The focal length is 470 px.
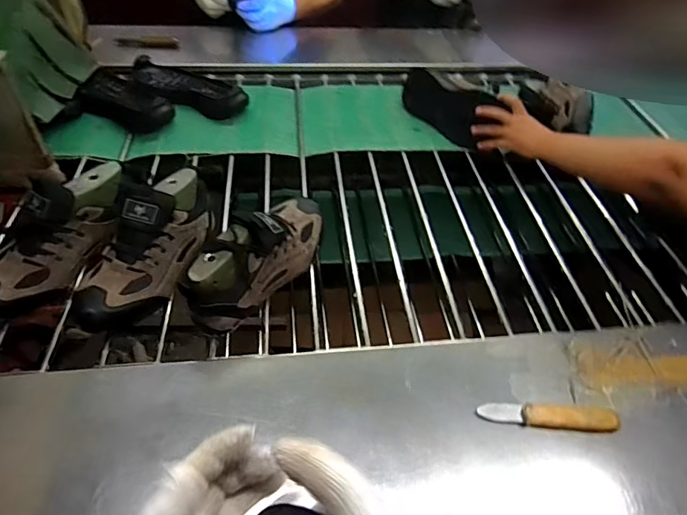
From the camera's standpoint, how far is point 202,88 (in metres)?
1.066

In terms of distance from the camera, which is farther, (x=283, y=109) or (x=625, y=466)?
(x=283, y=109)

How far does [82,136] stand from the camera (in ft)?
3.069

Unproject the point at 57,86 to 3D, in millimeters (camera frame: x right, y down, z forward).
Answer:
(-588, -351, 967)

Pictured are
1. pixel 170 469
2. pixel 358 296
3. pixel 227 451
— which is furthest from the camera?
pixel 358 296

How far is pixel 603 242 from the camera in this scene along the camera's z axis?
3.402 feet

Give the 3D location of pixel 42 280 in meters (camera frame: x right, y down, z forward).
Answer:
(-0.414, 0.032, 0.647)

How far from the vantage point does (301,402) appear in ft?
1.835

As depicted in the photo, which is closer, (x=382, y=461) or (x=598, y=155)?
(x=382, y=461)

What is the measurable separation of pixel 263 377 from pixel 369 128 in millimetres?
647

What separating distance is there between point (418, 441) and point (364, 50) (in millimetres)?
1349

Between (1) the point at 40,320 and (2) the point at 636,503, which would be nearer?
(2) the point at 636,503

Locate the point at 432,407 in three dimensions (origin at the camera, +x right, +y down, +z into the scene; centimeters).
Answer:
(10.6, 17.9, 56.1)

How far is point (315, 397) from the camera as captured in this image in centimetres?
56.7

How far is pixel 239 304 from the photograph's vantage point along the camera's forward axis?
0.628 meters

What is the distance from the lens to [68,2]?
1.082 meters

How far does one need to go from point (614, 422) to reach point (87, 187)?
29.75 inches

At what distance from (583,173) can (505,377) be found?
44.9 centimetres

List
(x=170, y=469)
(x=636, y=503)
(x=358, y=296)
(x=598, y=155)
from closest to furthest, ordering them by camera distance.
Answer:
1. (x=170, y=469)
2. (x=636, y=503)
3. (x=358, y=296)
4. (x=598, y=155)

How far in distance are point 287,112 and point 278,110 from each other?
2.0 centimetres

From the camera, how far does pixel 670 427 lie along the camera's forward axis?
56.2 centimetres

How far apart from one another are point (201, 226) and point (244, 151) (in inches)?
10.83

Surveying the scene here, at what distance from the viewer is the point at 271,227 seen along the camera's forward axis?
640 millimetres
